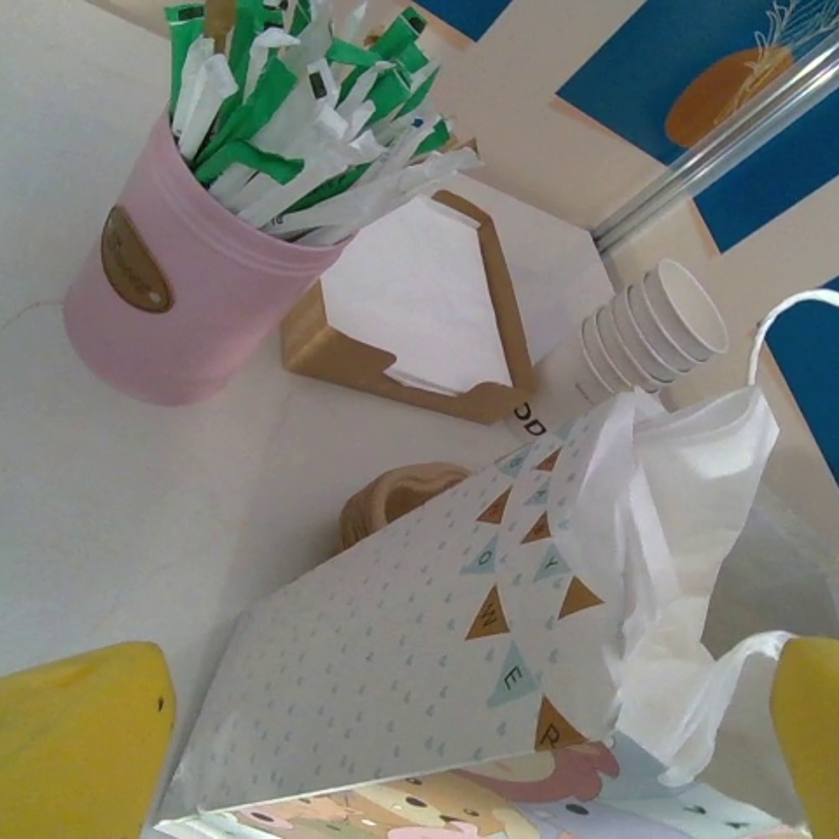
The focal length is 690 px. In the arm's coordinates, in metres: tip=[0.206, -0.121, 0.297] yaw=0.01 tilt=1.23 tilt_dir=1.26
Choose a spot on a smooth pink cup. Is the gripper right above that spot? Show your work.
Smooth pink cup: at (236, 278)
Where the gripper would land: below the picture
Error right in the picture ~ -0.004 m
Error up in the picture ~ 0.224 m
Picture right, in the arm's axes = (cos(yaw), sin(yaw)) = (cos(0.01), sin(0.01)) = (1.000, 0.010)
Picture up, in the arm's axes = (-sin(yaw), cos(yaw)) = (-0.010, 1.000)
Move = error right * picture right + error up * picture up = -0.004 * (1.000, 0.010) + 0.224 * (-0.010, 1.000) = (-0.006, 0.224) m
Target = tip + move = (0.206, -0.121) + (-0.006, 0.224) = (0.200, 0.103) m
Distance to move = sqrt((-0.006)**2 + 0.224**2) = 0.224 m
Lined up (within 0.02 m)? 0.224 >= 0.02, so no
